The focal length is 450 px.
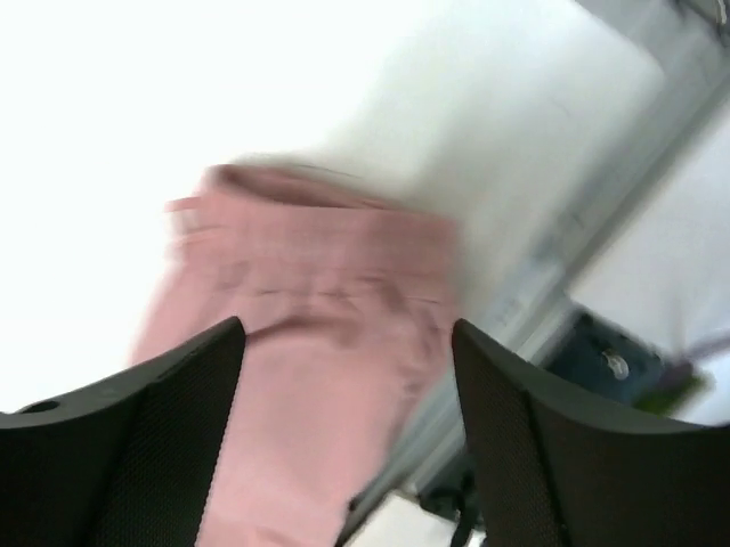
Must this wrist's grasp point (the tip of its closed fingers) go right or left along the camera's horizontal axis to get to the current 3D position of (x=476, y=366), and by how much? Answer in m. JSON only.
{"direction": "right", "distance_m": 0.036}

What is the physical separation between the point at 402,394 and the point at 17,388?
0.941ft

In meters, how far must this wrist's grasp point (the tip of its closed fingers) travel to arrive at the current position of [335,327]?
0.144

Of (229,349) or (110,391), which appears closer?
(110,391)

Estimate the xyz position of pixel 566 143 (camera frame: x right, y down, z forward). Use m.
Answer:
(0.112, -0.077, 0.248)

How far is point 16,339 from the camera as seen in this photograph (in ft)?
1.030

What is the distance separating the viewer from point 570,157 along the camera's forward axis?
0.824 ft

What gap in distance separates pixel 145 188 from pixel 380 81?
15.3 cm

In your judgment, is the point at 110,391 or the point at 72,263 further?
the point at 72,263

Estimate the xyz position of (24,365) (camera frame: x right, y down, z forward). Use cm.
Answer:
(-24.9, 6.2, 32.3)

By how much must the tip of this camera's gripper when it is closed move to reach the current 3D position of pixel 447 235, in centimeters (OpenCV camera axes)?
(5.6, -4.4, 12.1)

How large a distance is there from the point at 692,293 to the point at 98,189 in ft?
1.219

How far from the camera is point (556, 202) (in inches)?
10.29

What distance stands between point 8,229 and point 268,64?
19.9cm

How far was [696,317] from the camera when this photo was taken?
28.1cm

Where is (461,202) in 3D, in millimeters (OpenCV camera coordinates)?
(57, -46, 264)

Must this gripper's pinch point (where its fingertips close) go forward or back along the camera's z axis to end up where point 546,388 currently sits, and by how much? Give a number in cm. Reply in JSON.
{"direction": "back", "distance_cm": 6.1}

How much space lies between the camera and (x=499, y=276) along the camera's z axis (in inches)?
11.06

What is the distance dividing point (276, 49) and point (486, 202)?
5.66 inches

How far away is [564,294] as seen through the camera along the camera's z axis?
0.291 m

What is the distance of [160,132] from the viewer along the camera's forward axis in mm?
255

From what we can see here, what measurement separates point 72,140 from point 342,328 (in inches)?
7.73

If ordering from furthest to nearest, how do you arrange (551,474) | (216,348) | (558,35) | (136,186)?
(136,186), (558,35), (216,348), (551,474)

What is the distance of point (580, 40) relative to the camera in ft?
0.749

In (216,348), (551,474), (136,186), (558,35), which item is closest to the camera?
(551,474)

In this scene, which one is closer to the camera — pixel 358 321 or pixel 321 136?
pixel 321 136

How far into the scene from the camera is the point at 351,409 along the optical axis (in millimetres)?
299
